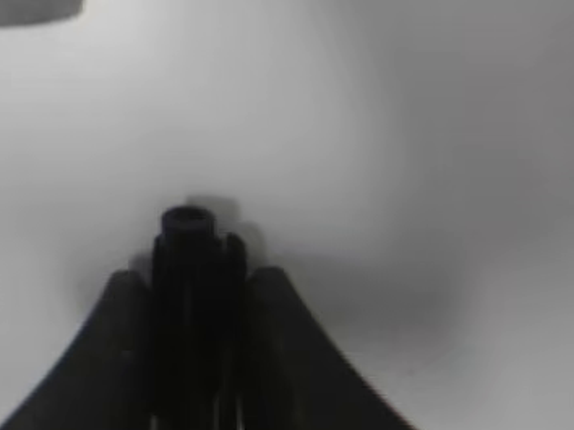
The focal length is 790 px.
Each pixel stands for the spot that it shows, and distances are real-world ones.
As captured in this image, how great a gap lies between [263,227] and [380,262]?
0.061 ft

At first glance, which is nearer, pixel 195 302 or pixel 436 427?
pixel 195 302

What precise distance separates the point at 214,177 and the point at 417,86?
1.22 inches

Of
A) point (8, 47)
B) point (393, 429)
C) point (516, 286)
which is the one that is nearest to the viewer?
point (393, 429)

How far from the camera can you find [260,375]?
10.0 cm

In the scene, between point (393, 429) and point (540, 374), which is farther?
point (540, 374)

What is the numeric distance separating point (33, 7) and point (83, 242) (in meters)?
0.037

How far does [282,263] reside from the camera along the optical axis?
0.401 feet

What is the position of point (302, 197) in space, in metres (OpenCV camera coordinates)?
(0.002, -0.003, 0.117)

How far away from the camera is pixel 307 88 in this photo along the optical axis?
10.9 centimetres

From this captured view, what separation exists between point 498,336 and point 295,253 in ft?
0.115

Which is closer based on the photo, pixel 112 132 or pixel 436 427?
pixel 112 132

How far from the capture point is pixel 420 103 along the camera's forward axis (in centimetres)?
11.2

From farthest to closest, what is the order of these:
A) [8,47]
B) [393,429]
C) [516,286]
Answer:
[516,286], [8,47], [393,429]

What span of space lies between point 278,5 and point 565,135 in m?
0.044

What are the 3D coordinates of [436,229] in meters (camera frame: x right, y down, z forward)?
(0.022, 0.002, 0.121)

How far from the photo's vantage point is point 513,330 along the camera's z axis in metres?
0.130

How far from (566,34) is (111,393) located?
74mm

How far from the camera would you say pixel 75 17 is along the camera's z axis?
0.336ft

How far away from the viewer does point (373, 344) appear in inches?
5.12

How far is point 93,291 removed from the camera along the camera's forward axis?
12.2 cm

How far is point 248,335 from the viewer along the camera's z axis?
0.348 ft

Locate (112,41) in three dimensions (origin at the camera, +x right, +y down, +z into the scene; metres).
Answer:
(-0.023, -0.023, 0.104)
